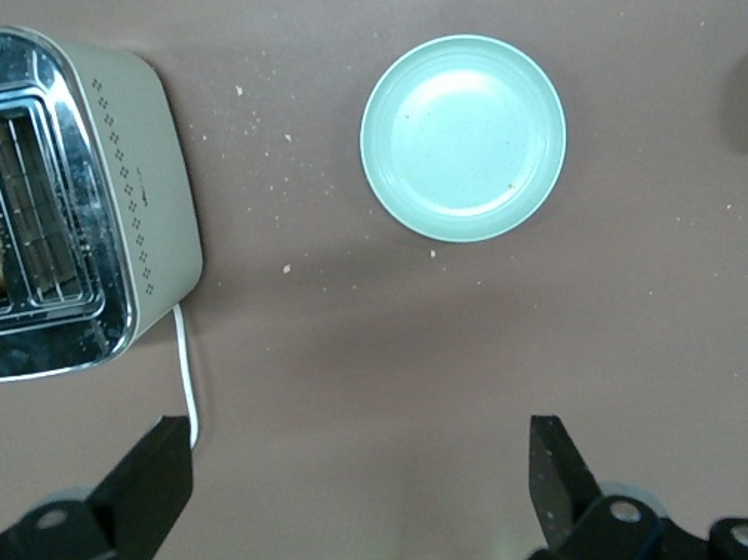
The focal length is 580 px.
* **the toaster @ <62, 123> lateral side vs the fingertips:** left
* **horizontal and vertical fingertip correction for the blue plate @ <464, 116> (centimeters):** 7.4 to the right / 11.9 up
* **fingers-to-toaster vertical offset, tool frame (centimeters):** 10.1 up
* **tool tip to the blue plate @ <464, 116> along axis (centimeters):** 41.3
